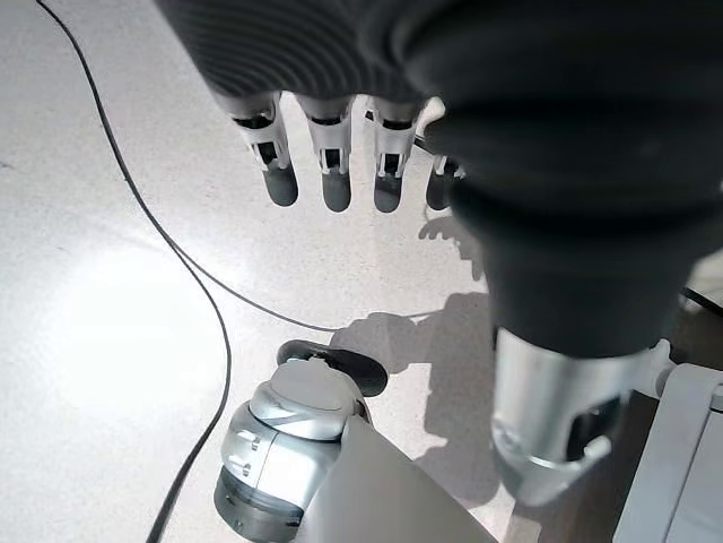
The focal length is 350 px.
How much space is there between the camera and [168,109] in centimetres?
55.9

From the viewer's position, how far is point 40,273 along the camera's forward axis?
511 millimetres

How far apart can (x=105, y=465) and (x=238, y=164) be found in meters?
0.49

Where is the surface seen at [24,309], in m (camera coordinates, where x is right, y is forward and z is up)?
(-0.478, 0.506, -0.015)

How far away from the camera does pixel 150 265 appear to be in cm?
53.2

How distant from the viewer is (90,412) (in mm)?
508

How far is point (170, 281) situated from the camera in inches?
21.02

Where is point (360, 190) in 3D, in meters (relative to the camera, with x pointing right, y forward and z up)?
(0.008, 0.607, 0.190)

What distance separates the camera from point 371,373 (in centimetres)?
57.9

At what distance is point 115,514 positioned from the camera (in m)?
0.50

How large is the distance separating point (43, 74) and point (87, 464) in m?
0.59

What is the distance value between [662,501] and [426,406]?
0.36 meters

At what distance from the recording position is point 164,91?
1.839 feet

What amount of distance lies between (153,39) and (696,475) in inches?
41.04

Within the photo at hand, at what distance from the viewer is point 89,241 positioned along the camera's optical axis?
1.721 ft

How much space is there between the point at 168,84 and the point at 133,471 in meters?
0.59

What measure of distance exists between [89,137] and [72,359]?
0.33 meters

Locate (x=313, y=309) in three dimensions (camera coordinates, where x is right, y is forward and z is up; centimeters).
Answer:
(-7.2, 58.0, -1.7)
